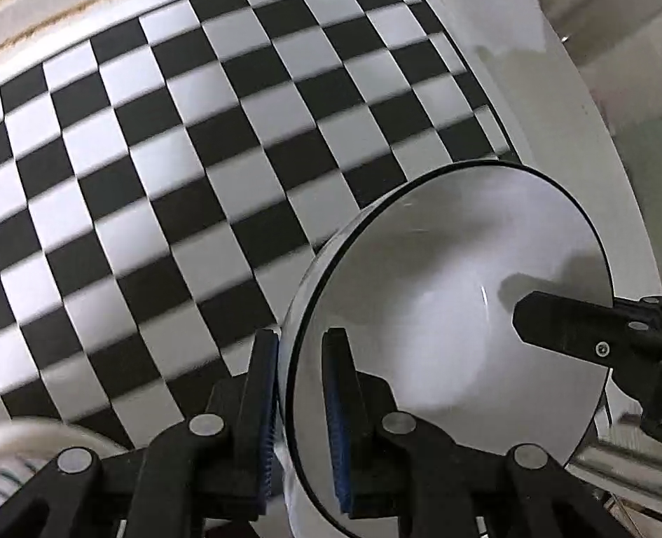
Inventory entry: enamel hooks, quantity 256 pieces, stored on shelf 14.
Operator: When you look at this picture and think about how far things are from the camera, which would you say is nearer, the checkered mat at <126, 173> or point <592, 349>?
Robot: point <592, 349>
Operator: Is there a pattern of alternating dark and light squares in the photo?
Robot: Yes, a surface in the photo has alternating dark and light squares.
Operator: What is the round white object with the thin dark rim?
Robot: A white bowl
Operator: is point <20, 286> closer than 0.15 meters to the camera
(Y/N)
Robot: N
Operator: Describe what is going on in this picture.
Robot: A black robotic gripper has its two fingers on either side of the edge of a white, dark-rimmed container. The container sits by a black and white checkered surface, with another black mechanical part reaching in from the right. Part of another pale round item shows at the lower left.
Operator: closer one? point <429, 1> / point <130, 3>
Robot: Point <130, 3> is nearer.
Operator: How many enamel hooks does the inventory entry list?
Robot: 256 pieces
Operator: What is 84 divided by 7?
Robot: 84 divided by 7 is 12.
